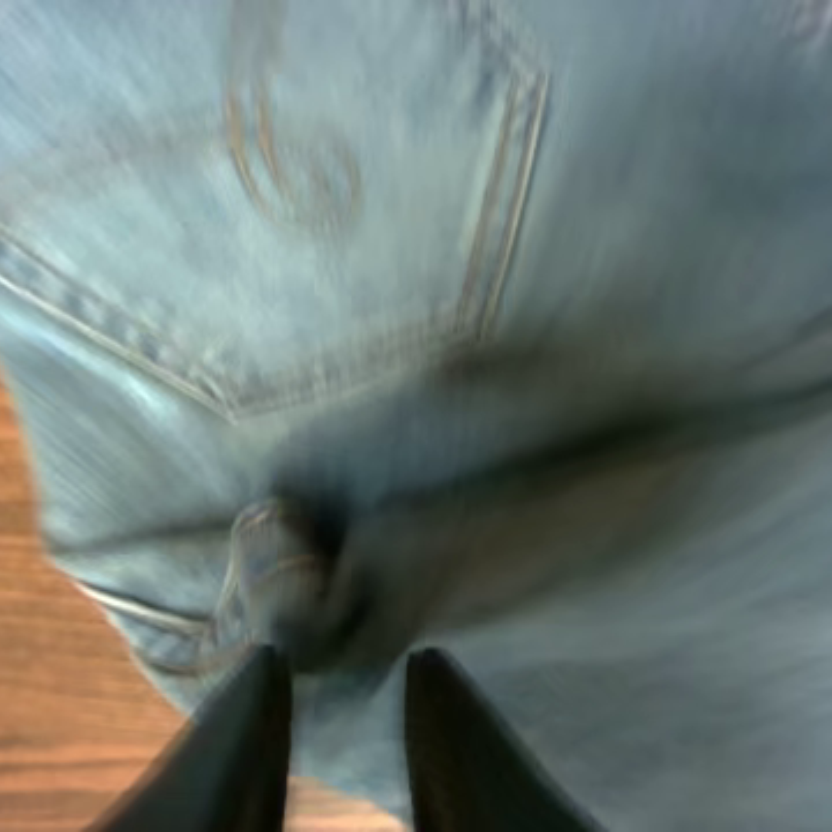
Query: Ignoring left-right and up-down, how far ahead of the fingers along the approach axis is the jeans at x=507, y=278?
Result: Roughly 4.9 inches.
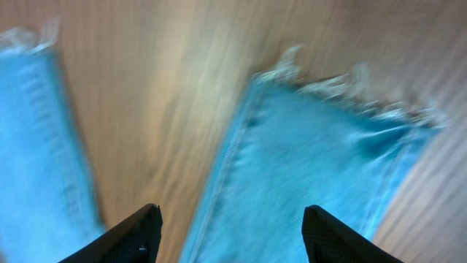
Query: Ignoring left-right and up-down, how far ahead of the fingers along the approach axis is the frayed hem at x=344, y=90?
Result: Roughly 3.4 inches.
